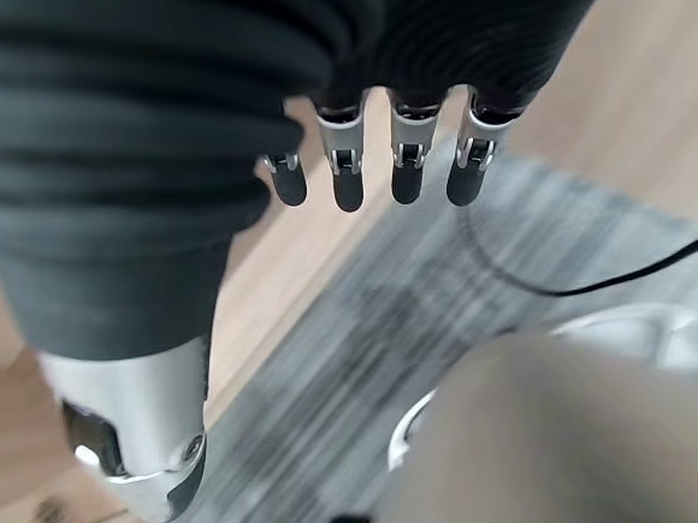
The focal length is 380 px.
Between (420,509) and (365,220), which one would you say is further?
(365,220)

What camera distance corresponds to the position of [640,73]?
0.391 metres

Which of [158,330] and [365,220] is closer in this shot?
[158,330]

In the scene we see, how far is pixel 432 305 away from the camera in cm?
62.0

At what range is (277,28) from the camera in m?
0.050

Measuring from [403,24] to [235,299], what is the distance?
0.597 meters

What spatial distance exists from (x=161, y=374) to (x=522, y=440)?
0.457 ft

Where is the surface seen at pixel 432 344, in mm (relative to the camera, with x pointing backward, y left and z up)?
(-605, -134, -133)

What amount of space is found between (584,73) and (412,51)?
1.489 feet

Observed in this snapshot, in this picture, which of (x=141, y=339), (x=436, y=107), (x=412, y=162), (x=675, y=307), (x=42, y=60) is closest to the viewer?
(x=42, y=60)

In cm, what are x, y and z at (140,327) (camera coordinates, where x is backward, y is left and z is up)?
(-5.8, 3.3, -1.1)

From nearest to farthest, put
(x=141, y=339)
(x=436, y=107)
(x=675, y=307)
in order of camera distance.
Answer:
(x=141, y=339) < (x=436, y=107) < (x=675, y=307)

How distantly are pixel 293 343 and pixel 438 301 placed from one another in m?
0.258

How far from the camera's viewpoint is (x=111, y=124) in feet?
0.140

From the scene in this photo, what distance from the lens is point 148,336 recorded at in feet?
0.196

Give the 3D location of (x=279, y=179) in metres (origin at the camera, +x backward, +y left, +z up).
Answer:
(-0.167, 0.030, 0.036)

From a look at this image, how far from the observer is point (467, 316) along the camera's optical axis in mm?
606

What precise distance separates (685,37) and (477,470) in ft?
1.339

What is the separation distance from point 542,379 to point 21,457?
0.661 metres

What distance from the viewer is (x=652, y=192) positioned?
21.58 inches

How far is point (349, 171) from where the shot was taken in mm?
167

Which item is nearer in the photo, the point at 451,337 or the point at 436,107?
the point at 436,107

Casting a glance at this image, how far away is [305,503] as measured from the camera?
58.1 centimetres
